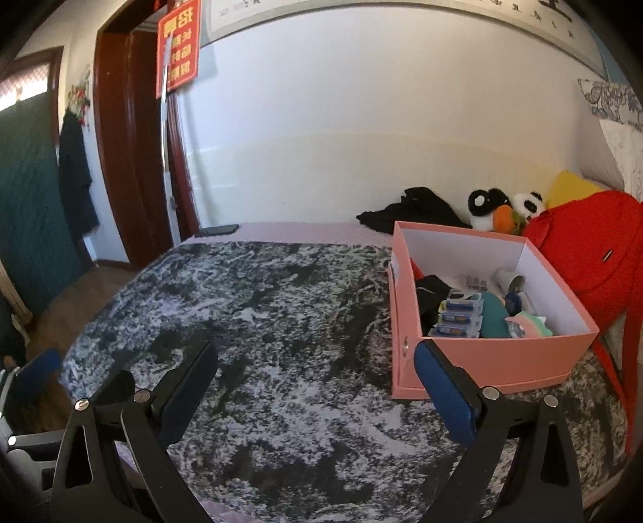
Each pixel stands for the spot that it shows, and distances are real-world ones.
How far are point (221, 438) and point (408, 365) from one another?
0.26 meters

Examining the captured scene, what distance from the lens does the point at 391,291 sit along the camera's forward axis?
466 millimetres

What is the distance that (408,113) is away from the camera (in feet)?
2.11

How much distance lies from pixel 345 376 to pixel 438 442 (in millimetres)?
167

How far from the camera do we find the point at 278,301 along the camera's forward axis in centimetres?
49.9

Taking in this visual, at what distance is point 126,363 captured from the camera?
1.154ft

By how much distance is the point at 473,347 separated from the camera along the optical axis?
0.22m

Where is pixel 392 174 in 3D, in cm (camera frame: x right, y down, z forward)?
(26.2, -34.1, 77.5)

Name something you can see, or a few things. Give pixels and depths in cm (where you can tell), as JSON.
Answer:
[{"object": "white cup", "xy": [510, 282], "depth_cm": 43.2}, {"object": "pink cardboard box", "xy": [486, 364], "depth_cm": 22.9}, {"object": "red backpack", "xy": [591, 258]}, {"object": "pastel toy", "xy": [529, 326]}, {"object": "black garment", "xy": [414, 209], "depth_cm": 77.2}]

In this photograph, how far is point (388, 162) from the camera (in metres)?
0.76

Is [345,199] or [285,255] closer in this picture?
[285,255]

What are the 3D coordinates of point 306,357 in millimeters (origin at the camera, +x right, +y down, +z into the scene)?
(-16, 131, 373)

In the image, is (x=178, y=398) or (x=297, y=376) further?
(x=297, y=376)

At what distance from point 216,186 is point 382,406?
41.43 inches

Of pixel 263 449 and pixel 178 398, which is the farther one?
pixel 263 449

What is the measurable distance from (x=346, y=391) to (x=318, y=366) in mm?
61

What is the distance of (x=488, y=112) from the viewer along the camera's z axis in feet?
1.76

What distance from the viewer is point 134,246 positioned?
1494 millimetres
